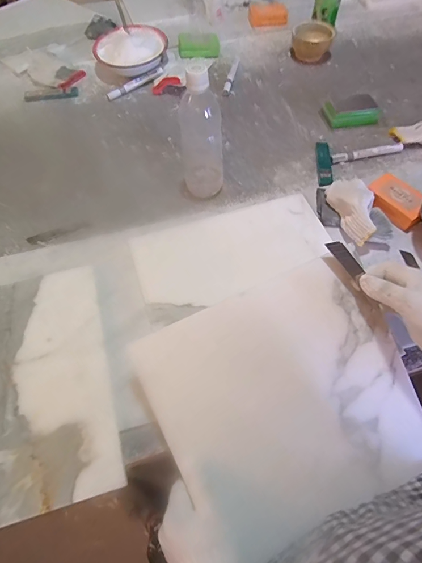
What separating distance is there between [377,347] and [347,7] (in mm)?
1031

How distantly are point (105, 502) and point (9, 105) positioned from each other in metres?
1.03

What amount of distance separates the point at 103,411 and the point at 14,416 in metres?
0.10

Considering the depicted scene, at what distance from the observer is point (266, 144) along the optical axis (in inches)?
27.80

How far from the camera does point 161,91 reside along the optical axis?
0.78 meters

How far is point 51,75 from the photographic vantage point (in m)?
0.80

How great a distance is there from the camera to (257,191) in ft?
2.10

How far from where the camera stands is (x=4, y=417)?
1.381 feet

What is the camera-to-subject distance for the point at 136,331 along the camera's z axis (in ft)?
1.59

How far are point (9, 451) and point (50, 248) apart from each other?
11.58 inches

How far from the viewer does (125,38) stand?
80.4 cm

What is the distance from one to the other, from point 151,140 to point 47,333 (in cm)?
43.2

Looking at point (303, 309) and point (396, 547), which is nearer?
point (396, 547)

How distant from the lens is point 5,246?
57.4 centimetres

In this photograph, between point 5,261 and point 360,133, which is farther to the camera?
point 360,133

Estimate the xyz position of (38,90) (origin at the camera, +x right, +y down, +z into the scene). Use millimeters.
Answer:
(-374, -414, 775)

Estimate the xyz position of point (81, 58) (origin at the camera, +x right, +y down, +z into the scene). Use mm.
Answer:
(-304, -526, 841)

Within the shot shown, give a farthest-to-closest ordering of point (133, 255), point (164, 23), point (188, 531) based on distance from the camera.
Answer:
point (164, 23) > point (133, 255) > point (188, 531)

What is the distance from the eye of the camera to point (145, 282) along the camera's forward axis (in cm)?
51.6

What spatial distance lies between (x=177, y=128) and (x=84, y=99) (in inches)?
8.87

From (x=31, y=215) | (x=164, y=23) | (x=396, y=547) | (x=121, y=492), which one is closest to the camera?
(x=396, y=547)

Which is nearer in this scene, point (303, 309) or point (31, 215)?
point (303, 309)

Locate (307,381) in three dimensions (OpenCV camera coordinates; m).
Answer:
(0.117, 0.122, 0.435)
